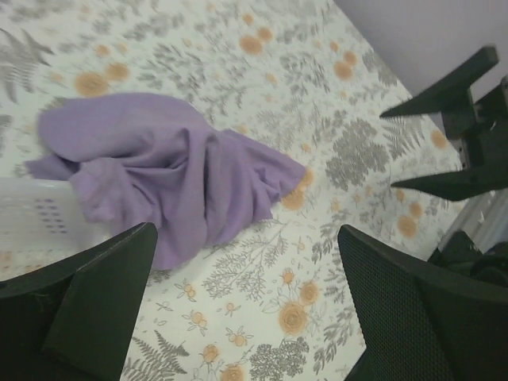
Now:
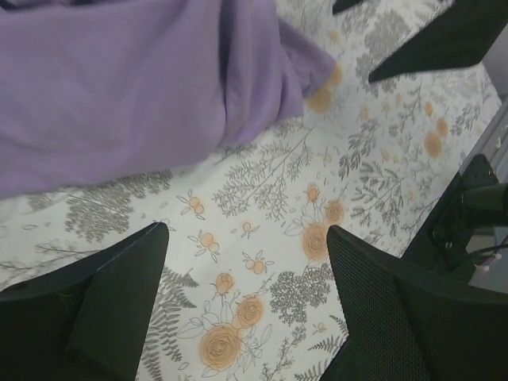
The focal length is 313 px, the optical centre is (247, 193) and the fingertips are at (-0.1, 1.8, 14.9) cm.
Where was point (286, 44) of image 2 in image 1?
[260, 162]
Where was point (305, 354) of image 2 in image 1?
out of view
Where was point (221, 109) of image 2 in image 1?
[201, 223]
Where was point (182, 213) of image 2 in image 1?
[178, 296]
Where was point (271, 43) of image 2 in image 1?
[241, 167]
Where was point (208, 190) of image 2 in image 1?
[199, 278]
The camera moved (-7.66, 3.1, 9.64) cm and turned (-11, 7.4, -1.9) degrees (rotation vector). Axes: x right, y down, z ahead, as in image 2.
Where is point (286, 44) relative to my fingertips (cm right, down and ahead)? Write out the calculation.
Match in image 1: (260, 162)
Lens distortion: small
Without the rotation = (260, 162) rotated by (11, -7.4, 1.9) degrees = (221, 99)
Parallax in x = 221 − 286 = -65 px
Pixels from centre = 221 − 247 = -26 px
Depth = (focal length × move right − pixels from centre × move ahead) / parallax = (313 × (-7.66) − (-26) × 9.64) / (-65) = (-2397.58 − (-250.64)) / (-65) = -2146.94 / (-65) = 33.0 cm
Right of the camera = (x − centre x) × depth / focal length = (286 − 247) × 33.0 / 313 = 4.1 cm
Down from the camera = (y − centre y) × depth / focal length = (44 − 193) × 33.0 / 313 = -15.7 cm
From the fingertips = (right, down, depth) − fingertips = (4.1, -15.7, 33.0) − (-0.1, 1.8, 14.9) = (4.2, -17.5, 18.1) cm
Would closing now pinch that exact spot? no
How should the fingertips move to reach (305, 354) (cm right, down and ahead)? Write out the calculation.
Match in image 1: out of view, so can't triangulate
Depth by eye ≈ 32.4 cm
Right of the camera ≈ 6.1 cm
Down from the camera ≈ 16.9 cm
From the fingertips = (right, down, depth) − fingertips = (6.1, 16.9, 32.4) − (-0.1, 1.8, 14.9) = (6.2, 15.1, 17.5) cm
Would closing now pinch that exact spot? no
